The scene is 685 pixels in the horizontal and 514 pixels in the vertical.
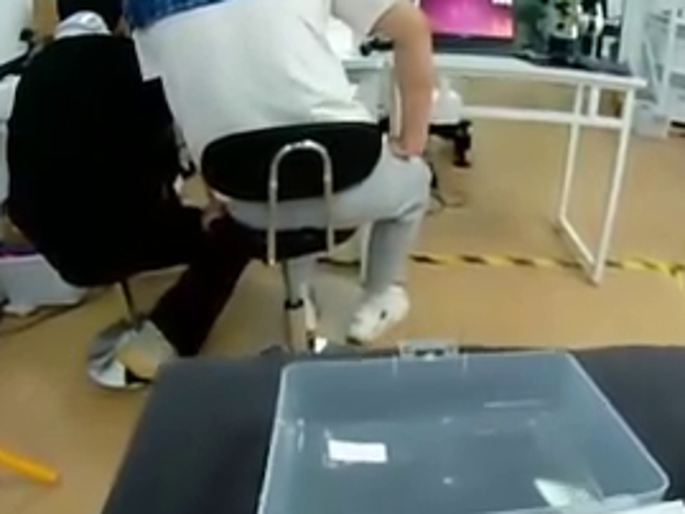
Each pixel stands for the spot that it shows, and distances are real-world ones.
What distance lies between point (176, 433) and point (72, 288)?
1737 millimetres

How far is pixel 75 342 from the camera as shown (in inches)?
63.80

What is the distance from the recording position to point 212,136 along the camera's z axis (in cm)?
89.3

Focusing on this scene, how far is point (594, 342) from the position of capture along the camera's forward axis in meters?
1.482

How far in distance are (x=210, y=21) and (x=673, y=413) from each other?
34.21 inches

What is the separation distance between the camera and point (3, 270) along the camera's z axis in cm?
172.3

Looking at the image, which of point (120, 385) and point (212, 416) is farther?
point (120, 385)

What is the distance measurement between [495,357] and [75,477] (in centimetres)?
125.0

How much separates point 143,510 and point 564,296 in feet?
5.623

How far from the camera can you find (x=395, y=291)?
1624 mm

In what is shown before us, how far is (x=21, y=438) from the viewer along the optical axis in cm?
124.2

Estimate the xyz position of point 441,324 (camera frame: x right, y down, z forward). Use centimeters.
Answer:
(29.8, 20.1, 160.0)

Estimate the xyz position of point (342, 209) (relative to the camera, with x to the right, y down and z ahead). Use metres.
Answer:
(0.000, -0.087, 0.996)

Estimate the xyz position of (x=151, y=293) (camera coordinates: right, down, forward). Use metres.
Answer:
(-0.647, 0.108, 1.756)

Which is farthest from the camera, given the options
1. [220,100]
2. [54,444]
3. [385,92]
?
[385,92]

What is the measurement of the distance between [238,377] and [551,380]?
16.5cm

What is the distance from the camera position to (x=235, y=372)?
29.2 cm

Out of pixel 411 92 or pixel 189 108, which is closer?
pixel 189 108

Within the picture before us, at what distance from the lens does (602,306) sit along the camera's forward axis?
1640 millimetres

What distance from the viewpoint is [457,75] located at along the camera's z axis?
1471 millimetres

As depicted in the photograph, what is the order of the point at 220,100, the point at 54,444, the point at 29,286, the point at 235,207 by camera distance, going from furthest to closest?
the point at 29,286 → the point at 54,444 → the point at 235,207 → the point at 220,100

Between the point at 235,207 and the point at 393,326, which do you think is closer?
the point at 235,207

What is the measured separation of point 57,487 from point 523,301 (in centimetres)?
147.8
